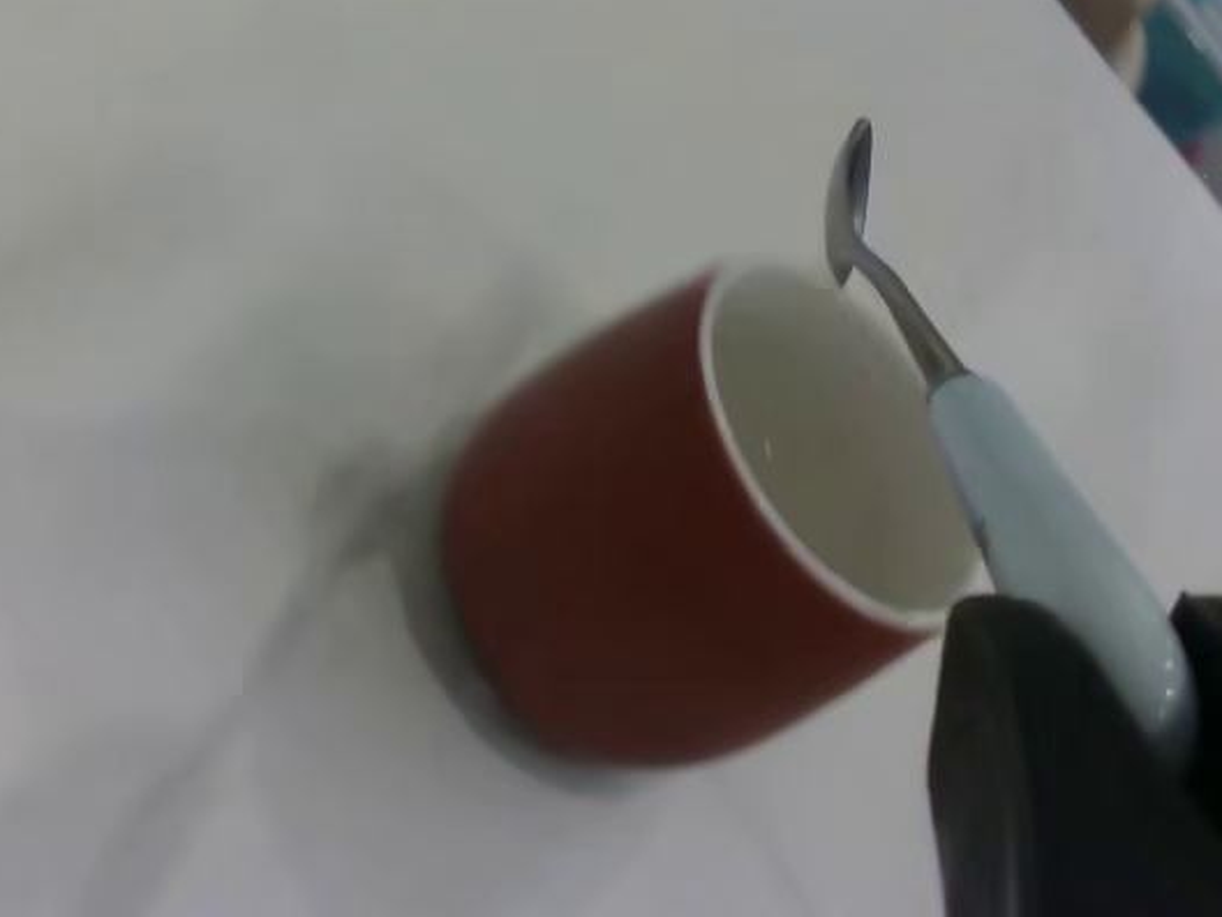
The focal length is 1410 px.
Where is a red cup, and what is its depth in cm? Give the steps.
Position in the image: (652, 550)
Opposite edges: (592, 336), (807, 713)
Apparent size = √((807 − 592)² + (713 − 336)²) = 434 px
Real size ≈ 8.5 cm
Depth = focal length × real size / apparent size = 1410 × 8.5 / 434 = 27.6 cm
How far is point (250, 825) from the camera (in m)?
0.258
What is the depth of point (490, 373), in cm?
35.1
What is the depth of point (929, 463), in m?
0.293
